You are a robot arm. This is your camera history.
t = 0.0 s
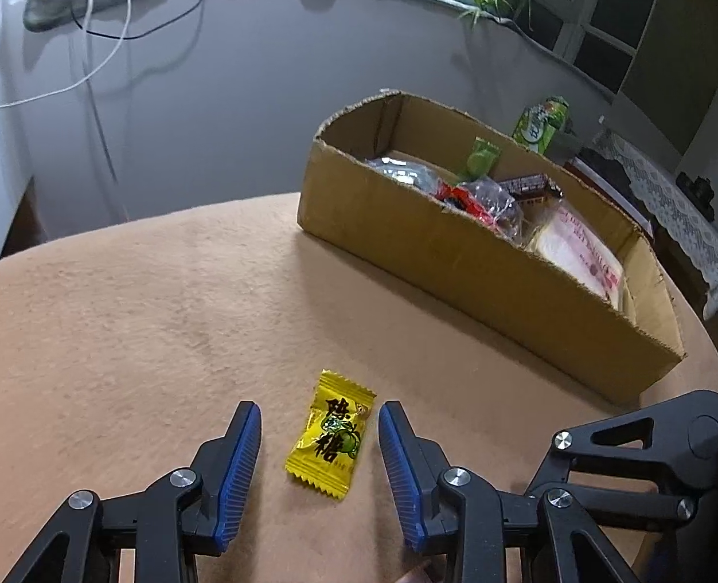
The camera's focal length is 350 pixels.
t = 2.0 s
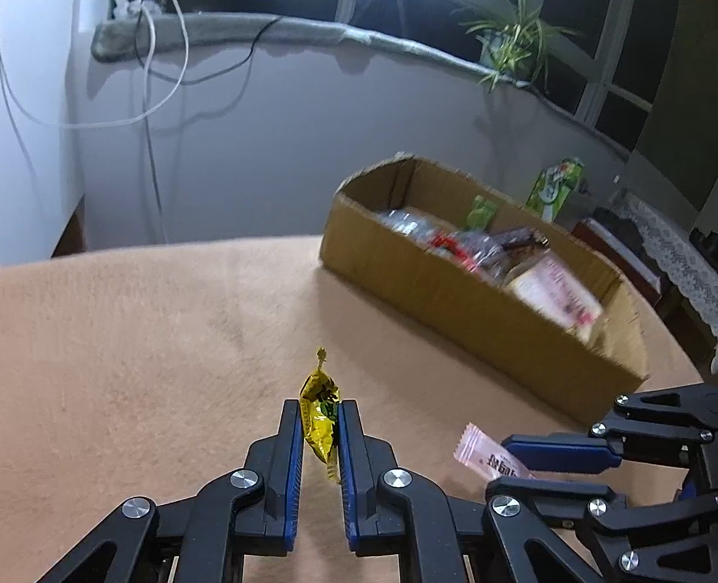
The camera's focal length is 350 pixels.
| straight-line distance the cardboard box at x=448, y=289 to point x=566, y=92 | 216.2 centimetres. |
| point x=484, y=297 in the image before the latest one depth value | 18.1 centimetres. |
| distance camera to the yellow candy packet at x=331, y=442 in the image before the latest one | 12.5 centimetres. |
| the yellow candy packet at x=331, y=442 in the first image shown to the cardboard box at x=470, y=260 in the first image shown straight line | 10.6 centimetres. |
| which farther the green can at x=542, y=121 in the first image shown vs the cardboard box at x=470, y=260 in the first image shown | The green can. |
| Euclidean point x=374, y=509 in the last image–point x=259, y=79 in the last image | 63.1 centimetres. |
